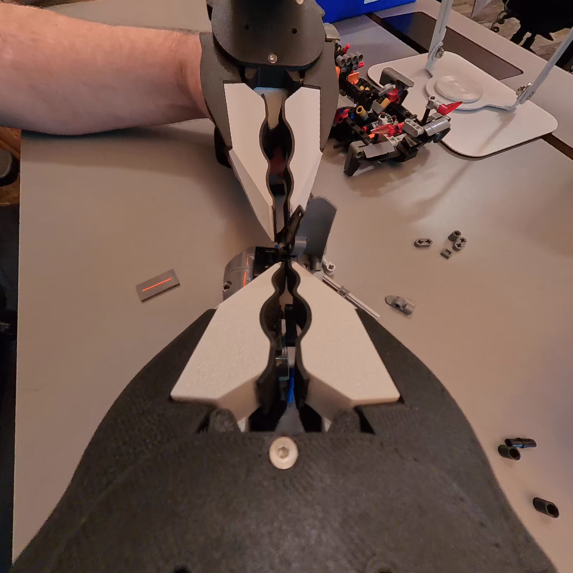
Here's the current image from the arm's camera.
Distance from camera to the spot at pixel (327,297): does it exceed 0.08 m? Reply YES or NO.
YES
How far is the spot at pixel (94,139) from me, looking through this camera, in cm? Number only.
28.5
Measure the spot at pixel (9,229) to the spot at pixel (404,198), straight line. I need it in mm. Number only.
467
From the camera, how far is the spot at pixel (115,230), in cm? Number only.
22.8
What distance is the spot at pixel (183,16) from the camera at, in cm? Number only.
43.6
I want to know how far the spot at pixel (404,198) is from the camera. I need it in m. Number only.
0.252
